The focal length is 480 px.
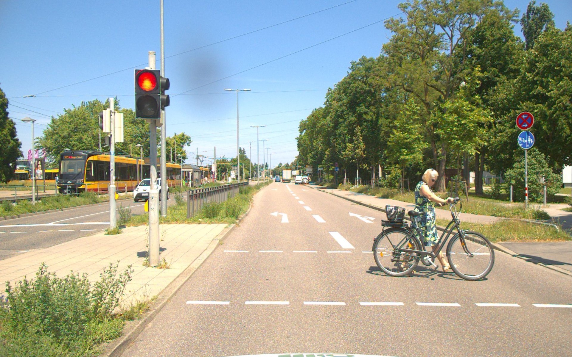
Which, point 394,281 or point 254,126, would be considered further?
point 254,126

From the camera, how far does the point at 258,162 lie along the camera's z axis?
71.1 meters

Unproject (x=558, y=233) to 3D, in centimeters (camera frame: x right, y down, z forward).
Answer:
(614, 127, 1104)

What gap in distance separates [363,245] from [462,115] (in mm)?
13274

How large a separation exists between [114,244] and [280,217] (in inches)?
342

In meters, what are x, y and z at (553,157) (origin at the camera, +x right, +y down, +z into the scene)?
(16.07, -1.06, 29.35)

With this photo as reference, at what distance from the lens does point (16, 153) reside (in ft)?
253

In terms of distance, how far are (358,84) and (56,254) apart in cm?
5242

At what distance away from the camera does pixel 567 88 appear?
26894 millimetres

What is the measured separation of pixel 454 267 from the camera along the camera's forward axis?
23.8 feet

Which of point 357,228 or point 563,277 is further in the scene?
point 357,228

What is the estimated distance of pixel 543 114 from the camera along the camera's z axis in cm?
2773

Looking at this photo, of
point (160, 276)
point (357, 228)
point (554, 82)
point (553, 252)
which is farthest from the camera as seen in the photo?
point (554, 82)

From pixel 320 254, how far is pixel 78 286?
18.7ft

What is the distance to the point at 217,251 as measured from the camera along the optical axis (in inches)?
387

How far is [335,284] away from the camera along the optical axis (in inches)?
271

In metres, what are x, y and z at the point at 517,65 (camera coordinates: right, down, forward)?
(17.06, -7.92, 36.23)

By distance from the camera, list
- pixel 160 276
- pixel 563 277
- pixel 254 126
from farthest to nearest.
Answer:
pixel 254 126
pixel 563 277
pixel 160 276

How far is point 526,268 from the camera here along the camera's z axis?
8267mm

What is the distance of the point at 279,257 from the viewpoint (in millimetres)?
9182

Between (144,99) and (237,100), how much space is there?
3468 centimetres

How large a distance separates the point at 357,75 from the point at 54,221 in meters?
46.6

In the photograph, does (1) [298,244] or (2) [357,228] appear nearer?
(1) [298,244]
